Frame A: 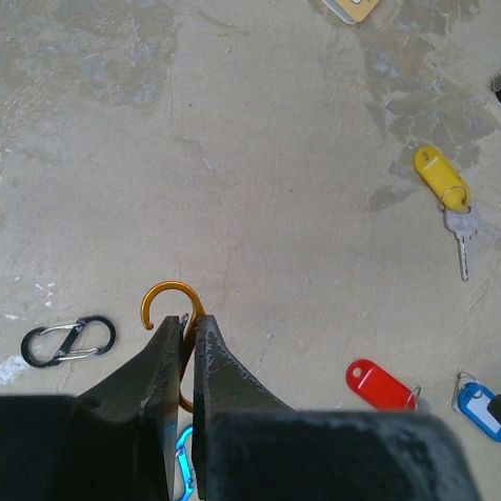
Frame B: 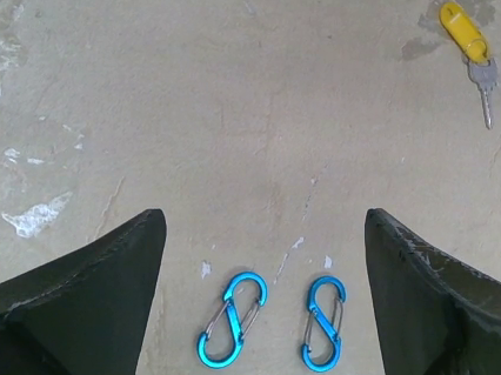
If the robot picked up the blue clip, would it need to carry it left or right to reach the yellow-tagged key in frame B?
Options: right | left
right
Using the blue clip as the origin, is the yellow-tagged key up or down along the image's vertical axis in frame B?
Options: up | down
up
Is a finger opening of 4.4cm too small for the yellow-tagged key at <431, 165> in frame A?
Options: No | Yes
No
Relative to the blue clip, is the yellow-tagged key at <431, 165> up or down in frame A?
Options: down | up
up
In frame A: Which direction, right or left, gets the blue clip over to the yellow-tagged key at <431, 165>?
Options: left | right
right
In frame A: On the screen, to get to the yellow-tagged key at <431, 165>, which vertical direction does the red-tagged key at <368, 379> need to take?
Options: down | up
up
